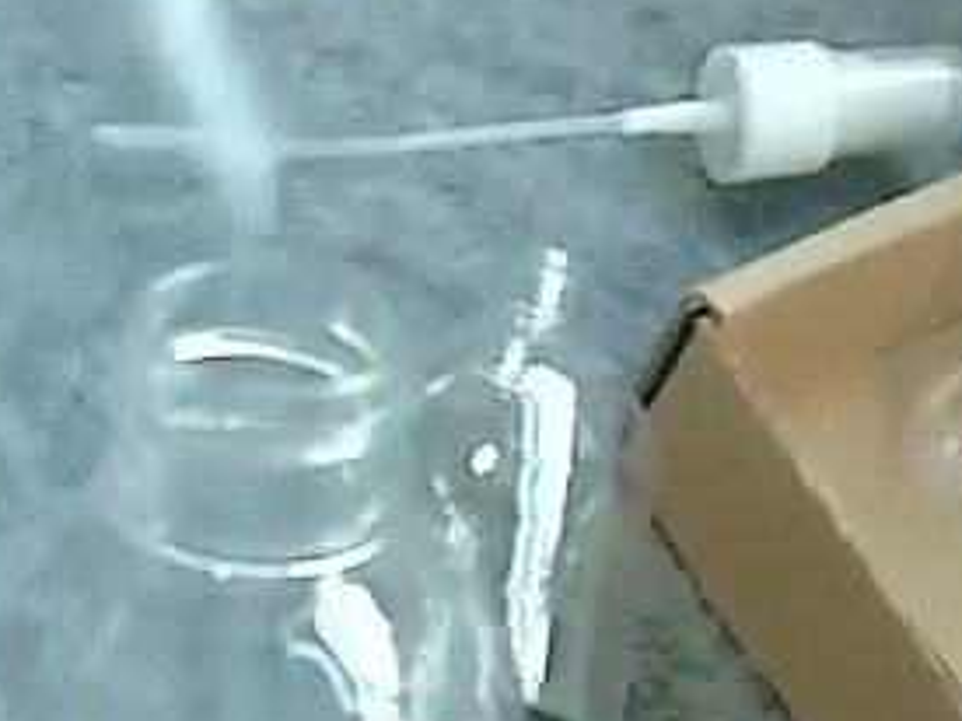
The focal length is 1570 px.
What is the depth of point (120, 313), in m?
0.247
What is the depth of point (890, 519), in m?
0.242
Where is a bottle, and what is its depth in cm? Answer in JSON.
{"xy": [529, 432], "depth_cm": 23.1}
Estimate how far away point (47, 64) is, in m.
0.270
